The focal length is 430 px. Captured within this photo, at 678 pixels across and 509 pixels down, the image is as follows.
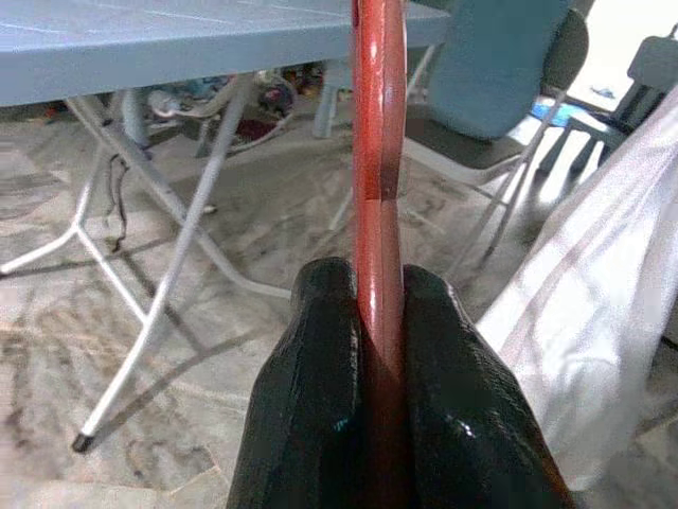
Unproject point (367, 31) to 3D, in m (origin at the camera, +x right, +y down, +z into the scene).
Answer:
(0.005, -0.042, 0.082)

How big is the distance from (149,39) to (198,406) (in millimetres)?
700

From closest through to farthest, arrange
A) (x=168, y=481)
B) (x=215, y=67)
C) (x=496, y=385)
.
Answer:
(x=496, y=385) → (x=215, y=67) → (x=168, y=481)

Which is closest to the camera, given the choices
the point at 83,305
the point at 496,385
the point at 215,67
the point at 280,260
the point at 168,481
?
the point at 496,385

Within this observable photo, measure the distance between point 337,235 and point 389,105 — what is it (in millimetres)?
1276

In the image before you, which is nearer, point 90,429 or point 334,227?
point 90,429

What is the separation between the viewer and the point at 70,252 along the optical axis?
43.73 inches

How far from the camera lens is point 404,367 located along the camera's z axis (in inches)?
2.72

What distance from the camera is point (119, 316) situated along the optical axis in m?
0.992

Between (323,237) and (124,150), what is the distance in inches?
29.17

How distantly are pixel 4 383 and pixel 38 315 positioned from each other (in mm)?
166

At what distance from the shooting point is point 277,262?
1217 millimetres

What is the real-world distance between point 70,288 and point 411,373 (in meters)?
1.170

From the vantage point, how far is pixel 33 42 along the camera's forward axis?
0.356m

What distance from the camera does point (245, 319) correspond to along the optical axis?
104.8 centimetres

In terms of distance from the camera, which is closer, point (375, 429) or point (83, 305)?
point (375, 429)

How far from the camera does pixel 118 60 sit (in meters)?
0.396

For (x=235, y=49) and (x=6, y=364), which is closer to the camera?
(x=235, y=49)

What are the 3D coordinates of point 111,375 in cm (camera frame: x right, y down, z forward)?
(-47.7, 25.3, 88.4)

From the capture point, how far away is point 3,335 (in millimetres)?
908

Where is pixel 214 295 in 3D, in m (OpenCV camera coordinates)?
(-0.324, 0.107, 1.089)

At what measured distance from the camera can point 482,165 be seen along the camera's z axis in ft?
3.472
